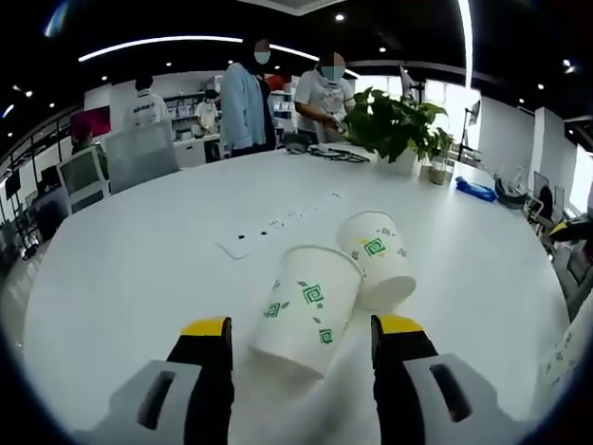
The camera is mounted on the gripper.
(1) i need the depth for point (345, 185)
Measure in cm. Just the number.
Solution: 49.0
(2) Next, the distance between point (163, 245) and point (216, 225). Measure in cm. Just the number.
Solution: 9.6
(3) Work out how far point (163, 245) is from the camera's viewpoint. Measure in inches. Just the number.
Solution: 10.2
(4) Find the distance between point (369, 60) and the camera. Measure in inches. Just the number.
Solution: 147.1
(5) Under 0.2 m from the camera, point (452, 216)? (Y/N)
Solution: N
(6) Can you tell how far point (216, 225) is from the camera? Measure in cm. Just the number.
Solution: 31.4
